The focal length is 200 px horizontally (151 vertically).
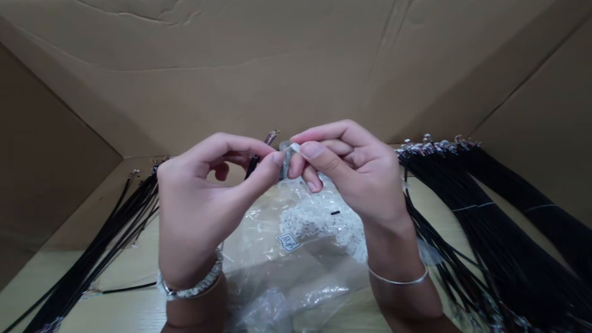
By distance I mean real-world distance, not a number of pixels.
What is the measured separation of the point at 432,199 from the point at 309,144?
0.489 m

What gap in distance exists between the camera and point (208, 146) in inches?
5.02

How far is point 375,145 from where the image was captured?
15.2 centimetres

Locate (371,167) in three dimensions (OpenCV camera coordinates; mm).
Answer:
(56, 1, 156)

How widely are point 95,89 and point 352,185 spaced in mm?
596

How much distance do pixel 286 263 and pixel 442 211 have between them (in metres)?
0.369

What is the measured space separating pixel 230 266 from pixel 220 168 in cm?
29.2

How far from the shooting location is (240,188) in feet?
0.433

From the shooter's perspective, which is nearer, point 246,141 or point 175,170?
point 175,170

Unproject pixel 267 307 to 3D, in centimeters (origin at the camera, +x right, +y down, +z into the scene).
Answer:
(-4.2, 27.2, 28.7)

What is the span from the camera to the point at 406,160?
1.877ft

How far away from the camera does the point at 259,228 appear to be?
0.412 m

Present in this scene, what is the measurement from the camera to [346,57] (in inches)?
17.27

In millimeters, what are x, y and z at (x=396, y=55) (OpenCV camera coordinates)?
(209, -310, 448)

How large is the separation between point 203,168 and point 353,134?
0.111 m

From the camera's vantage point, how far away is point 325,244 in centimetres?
39.3

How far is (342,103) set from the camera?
0.541 meters

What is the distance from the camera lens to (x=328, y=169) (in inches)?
5.97

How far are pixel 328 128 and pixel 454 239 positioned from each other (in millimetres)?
442
